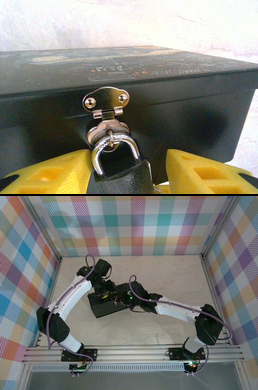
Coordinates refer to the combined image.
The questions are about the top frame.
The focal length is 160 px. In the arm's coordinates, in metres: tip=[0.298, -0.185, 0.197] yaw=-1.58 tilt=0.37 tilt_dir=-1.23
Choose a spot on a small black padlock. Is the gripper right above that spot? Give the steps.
Small black padlock: at (121, 179)
Going straight down, the gripper lands at: (128, 157)
Error right in the image ≈ -0.008 m
Error up in the image ≈ -0.005 m
Image right, in the arm's axes = (cos(yaw), sin(yaw)) = (cos(-1.58), sin(-1.58)) = (-0.009, -1.000)
Image up, in the arm's axes = (-sin(yaw), cos(yaw)) = (1.000, -0.009)
Move = error right · image right + error up · image up = -0.008 · (-0.009, -1.000) + (-0.005) · (1.000, -0.009) = (-0.005, 0.008) m
Target = tip + move = (0.298, -0.185) + (-0.005, 0.008) = (0.293, -0.177) m
Distance to move = √((-0.005)² + 0.008²) = 0.009 m
Lined up (within 0.02 m)? 0.009 < 0.02, so yes
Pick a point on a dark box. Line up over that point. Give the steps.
Dark box: at (189, 109)
Going straight down, the gripper lands at: (128, 157)
Error right in the image ≈ 0.043 m
Error up in the image ≈ 0.023 m
Image right, in the arm's axes = (cos(yaw), sin(yaw)) = (cos(-1.58), sin(-1.58)) = (-0.009, -1.000)
Image up, in the arm's axes = (-sin(yaw), cos(yaw)) = (1.000, -0.009)
Move = error right · image right + error up · image up = 0.043 · (-0.009, -1.000) + 0.023 · (1.000, -0.009) = (0.023, -0.043) m
Target = tip + move = (0.298, -0.185) + (0.023, -0.043) = (0.321, -0.228) m
Distance to move = √(0.023² + (-0.043)²) = 0.049 m
Lined up before moving (within 0.02 m)? 0.049 ≥ 0.02, so no
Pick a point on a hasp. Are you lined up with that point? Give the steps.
Hasp: at (105, 100)
Going straight down, the gripper lands at: (128, 157)
Error right in the image ≈ -0.011 m
Error up in the image ≈ 0.037 m
Image right, in the arm's axes = (cos(yaw), sin(yaw)) = (cos(-1.58), sin(-1.58)) = (-0.009, -1.000)
Image up, in the arm's axes = (-sin(yaw), cos(yaw)) = (1.000, -0.009)
Move = error right · image right + error up · image up = -0.011 · (-0.009, -1.000) + 0.037 · (1.000, -0.009) = (0.037, 0.011) m
Target = tip + move = (0.298, -0.185) + (0.037, 0.011) = (0.335, -0.174) m
Distance to move = √(0.037² + 0.011²) = 0.039 m
Lined up (within 0.02 m)? 0.039 ≥ 0.02, so no
